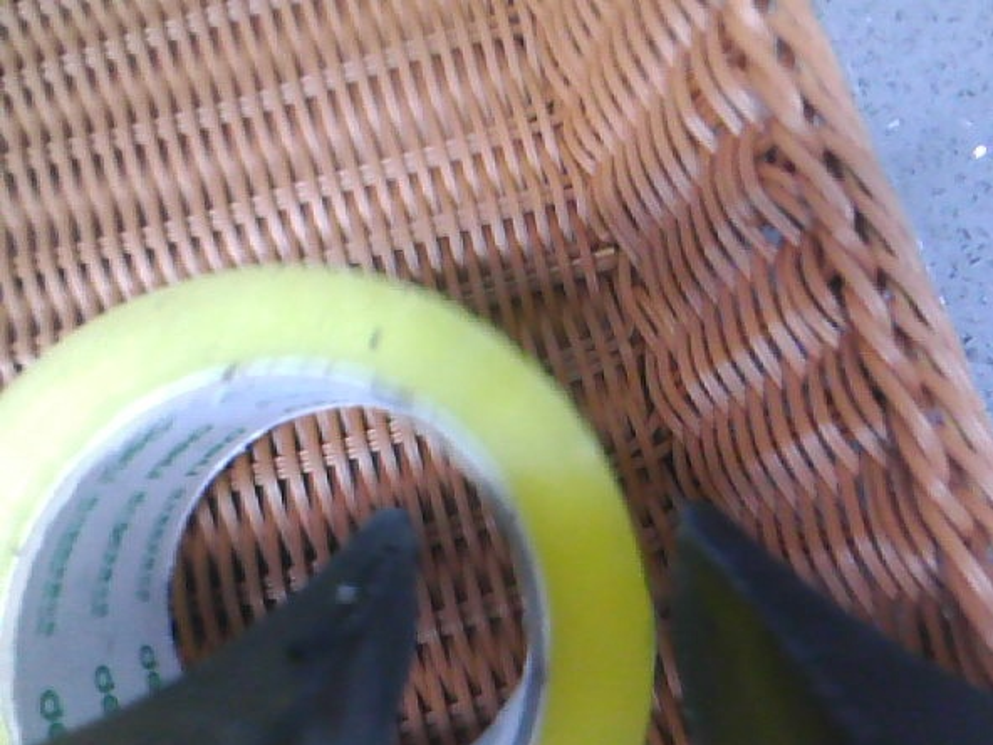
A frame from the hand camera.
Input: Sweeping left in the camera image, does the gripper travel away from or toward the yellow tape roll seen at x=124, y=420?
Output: Toward
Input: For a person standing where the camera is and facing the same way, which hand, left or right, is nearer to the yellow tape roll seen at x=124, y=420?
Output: Left
